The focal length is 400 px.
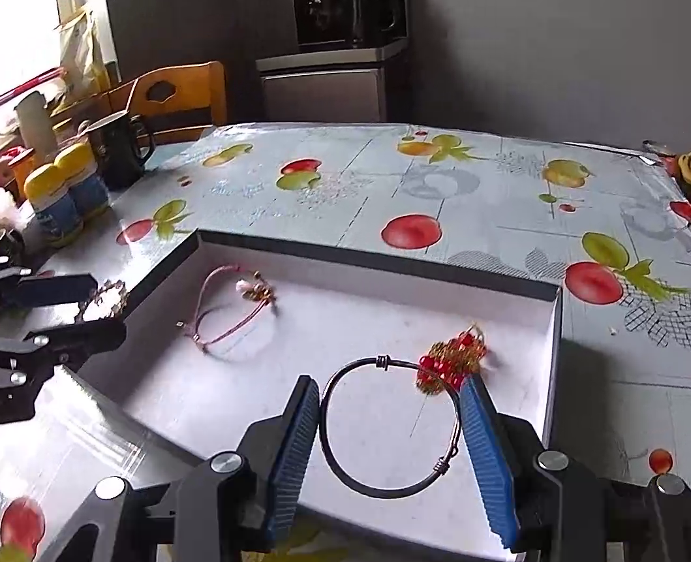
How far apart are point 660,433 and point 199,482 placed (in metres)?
0.240

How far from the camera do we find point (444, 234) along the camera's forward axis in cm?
35.0

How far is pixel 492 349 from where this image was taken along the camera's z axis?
24.0 centimetres

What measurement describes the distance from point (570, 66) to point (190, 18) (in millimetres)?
1306

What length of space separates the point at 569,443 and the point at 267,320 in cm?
21.7

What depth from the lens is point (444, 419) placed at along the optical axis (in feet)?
0.681

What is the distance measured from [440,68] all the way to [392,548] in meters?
1.396

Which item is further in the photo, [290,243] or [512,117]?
[512,117]

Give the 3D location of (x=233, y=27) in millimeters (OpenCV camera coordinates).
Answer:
(-467, -999, 1324)

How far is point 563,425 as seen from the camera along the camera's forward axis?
0.630ft

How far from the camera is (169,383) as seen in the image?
0.254m

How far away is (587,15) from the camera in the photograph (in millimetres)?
890

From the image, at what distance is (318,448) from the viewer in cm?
20.6

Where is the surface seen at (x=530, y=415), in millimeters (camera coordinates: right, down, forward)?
(102, 76, 199)

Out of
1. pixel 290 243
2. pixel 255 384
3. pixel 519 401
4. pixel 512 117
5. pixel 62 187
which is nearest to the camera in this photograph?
pixel 519 401

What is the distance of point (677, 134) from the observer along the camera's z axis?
969mm

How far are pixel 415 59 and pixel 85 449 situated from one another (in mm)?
1403

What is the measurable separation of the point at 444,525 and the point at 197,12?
1.573m

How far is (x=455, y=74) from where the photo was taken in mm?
1210

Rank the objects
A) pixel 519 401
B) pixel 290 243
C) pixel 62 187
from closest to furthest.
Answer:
1. pixel 519 401
2. pixel 290 243
3. pixel 62 187

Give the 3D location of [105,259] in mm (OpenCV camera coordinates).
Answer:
(-281, -26, 408)

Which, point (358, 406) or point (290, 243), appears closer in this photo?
point (358, 406)

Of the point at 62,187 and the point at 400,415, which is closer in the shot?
the point at 400,415
